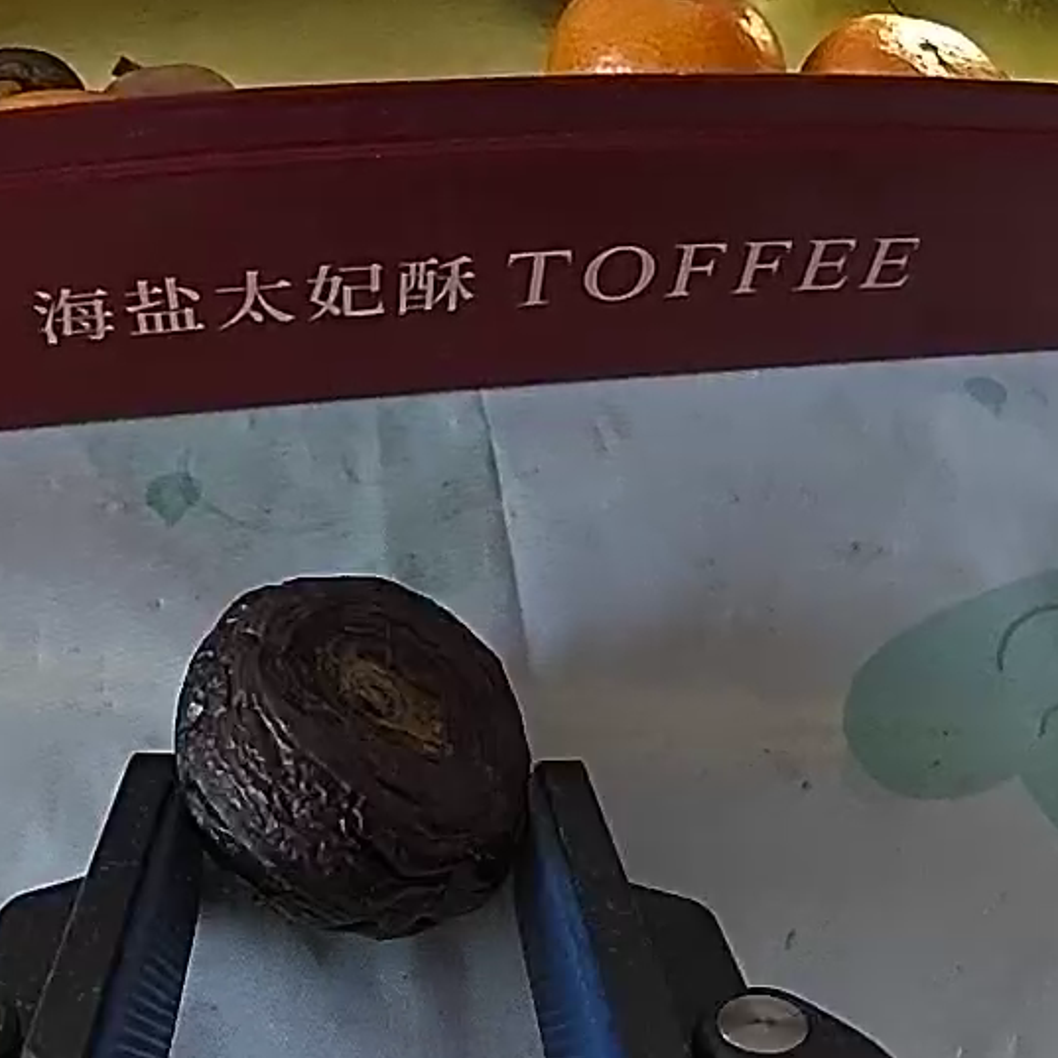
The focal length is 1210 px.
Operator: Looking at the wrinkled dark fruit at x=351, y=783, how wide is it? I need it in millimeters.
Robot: 33 mm
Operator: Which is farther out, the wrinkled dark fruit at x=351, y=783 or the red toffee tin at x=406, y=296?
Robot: the red toffee tin
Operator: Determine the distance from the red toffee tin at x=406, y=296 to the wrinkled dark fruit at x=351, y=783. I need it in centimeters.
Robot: 7.2 cm
